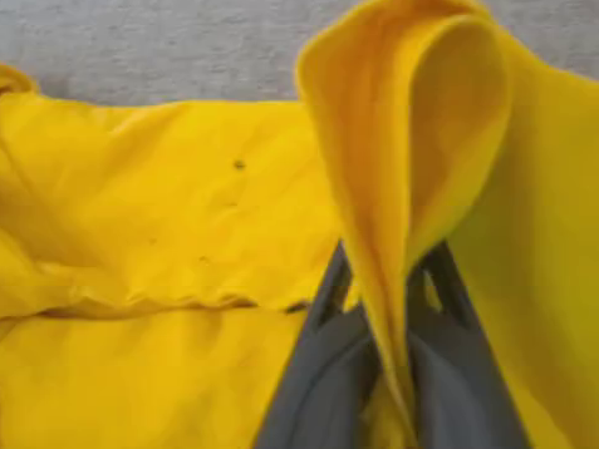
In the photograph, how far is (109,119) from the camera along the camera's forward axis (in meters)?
0.195

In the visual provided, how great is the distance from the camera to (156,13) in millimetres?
220

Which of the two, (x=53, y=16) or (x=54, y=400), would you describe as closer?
(x=54, y=400)

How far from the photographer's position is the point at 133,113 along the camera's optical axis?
0.635ft

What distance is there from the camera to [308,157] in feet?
0.549

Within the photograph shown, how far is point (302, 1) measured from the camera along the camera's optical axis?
194 millimetres

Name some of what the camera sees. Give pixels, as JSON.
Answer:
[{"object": "pinched cloth", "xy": [411, 119]}]

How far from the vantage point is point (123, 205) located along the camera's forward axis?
18.9 cm

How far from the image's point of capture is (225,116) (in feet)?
0.596

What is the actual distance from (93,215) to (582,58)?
0.144 metres

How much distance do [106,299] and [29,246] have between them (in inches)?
1.18

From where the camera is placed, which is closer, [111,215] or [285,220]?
[285,220]

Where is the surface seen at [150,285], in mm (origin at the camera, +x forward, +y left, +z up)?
(180, 40, -16)

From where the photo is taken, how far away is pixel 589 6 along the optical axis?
0.153 meters

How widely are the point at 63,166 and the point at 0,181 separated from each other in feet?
0.062

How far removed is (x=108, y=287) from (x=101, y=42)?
9.6 cm

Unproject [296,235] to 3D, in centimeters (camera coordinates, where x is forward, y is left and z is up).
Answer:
(16.3, 0.0, -0.3)
